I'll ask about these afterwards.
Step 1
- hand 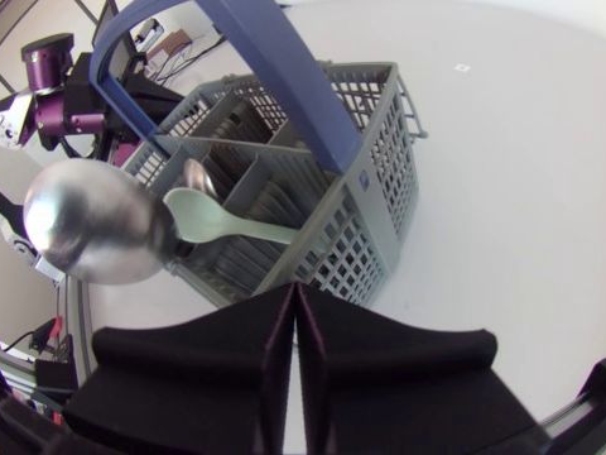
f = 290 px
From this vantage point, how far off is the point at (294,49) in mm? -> 79
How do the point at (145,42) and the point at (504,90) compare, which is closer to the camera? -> point at (504,90)
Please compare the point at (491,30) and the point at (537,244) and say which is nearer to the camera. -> point at (537,244)
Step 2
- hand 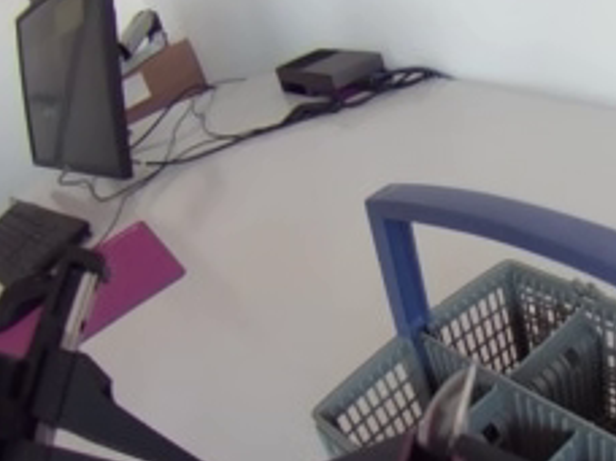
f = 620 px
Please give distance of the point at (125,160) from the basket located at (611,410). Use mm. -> 830
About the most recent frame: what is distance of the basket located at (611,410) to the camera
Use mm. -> 308
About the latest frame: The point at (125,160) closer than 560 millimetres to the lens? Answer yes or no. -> no
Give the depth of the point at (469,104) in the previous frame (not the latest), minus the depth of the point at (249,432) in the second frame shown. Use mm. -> -225
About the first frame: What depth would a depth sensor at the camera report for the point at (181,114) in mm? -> 256
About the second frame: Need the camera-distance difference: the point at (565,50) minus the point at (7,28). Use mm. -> -1551
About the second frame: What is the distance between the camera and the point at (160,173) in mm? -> 1126
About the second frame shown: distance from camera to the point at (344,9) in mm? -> 1233
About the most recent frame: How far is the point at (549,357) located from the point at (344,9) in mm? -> 1080
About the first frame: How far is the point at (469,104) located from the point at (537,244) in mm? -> 169
